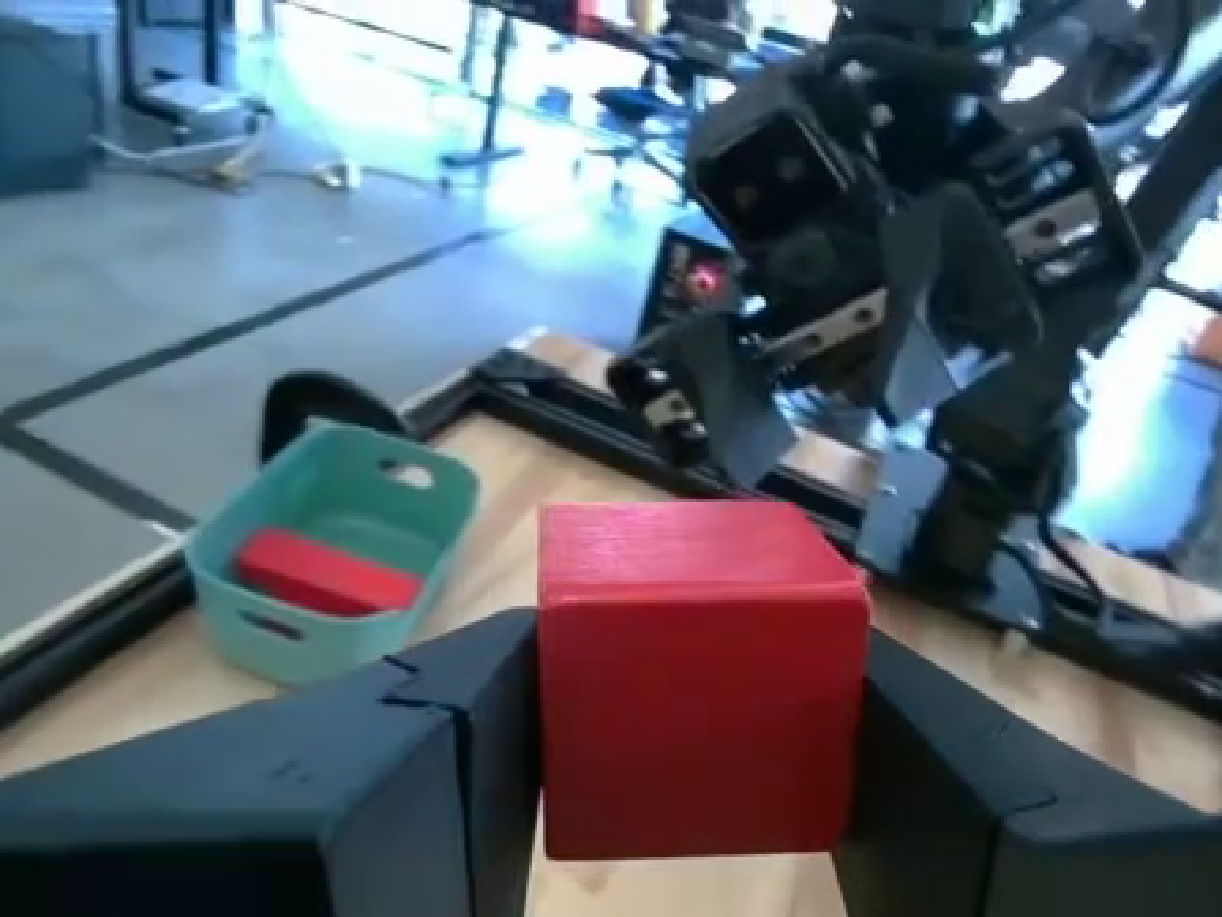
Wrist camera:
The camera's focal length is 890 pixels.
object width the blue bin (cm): 11.3
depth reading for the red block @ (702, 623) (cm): 7.4
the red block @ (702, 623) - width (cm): 3.1
